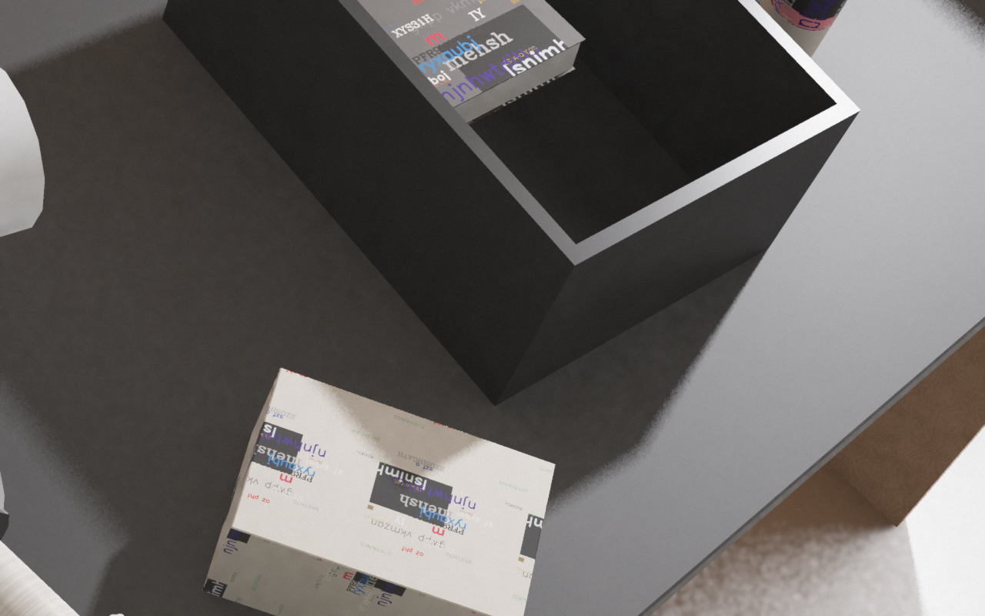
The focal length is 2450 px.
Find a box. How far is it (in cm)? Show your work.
Location: (375, 513)
Endpoints: (238, 478), (531, 576)
Apparent span = sqrt((531 - 238)^2 + (576 - 478)^2) = 309 px
Physical span: about 19.6 cm
Depth = focal length * physical span / apparent span = 2450 * 19.6 / 309 = 155.4 cm
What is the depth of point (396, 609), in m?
1.551
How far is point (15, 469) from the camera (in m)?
1.586
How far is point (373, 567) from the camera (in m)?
1.531
